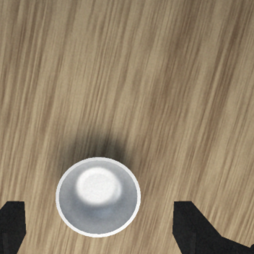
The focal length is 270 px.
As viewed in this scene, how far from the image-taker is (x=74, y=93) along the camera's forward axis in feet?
0.889

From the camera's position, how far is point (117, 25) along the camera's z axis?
0.867 feet

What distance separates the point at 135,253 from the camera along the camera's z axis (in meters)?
0.313

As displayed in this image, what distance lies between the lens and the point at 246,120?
0.301m

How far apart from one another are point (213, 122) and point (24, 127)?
200 millimetres

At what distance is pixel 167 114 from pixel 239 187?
0.385 ft

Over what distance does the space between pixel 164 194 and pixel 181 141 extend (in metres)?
0.062

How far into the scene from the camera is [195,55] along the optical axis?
280 mm

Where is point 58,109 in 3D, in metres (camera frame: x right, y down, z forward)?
(-0.071, -0.018, 0.272)

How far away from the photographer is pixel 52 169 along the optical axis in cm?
28.2

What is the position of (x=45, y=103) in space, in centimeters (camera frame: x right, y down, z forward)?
(-8.3, -2.4, 26.9)

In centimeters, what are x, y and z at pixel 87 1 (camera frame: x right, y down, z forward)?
(-3.8, -12.2, 25.6)

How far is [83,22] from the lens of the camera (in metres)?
0.259

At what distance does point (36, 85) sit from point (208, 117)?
0.596ft

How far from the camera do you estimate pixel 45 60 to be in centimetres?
26.1

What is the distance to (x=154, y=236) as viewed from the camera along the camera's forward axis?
1.024 ft
